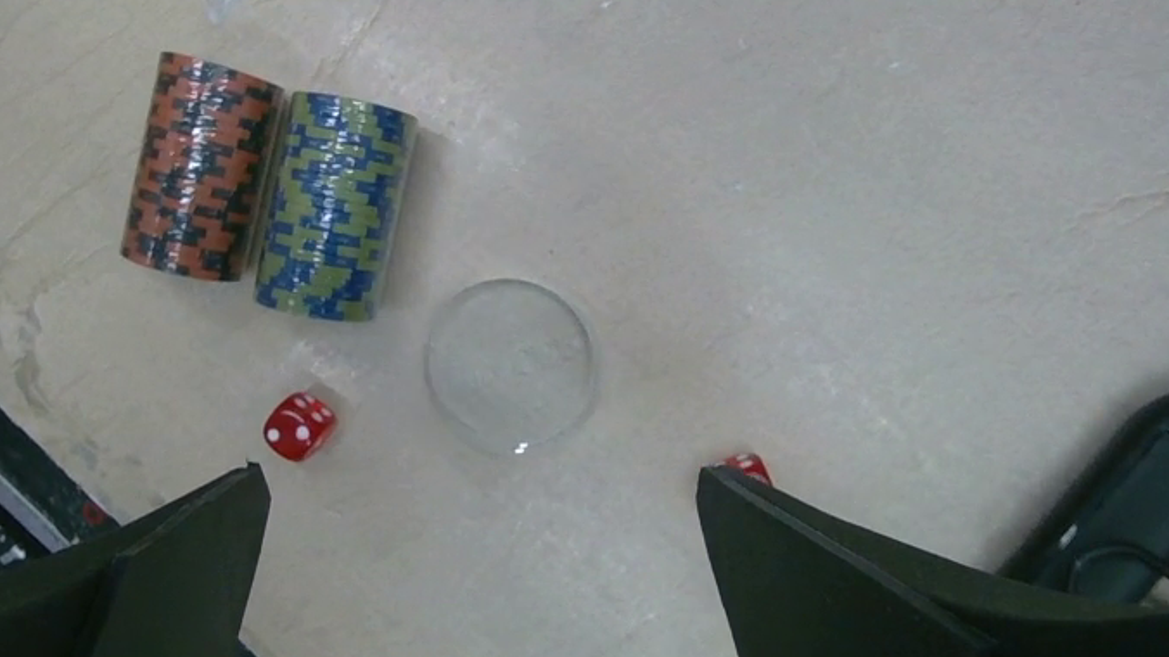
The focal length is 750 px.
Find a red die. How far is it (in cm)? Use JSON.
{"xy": [300, 424], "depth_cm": 25.1}
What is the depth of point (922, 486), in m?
0.232
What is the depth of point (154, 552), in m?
0.095
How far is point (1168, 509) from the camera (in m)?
0.202
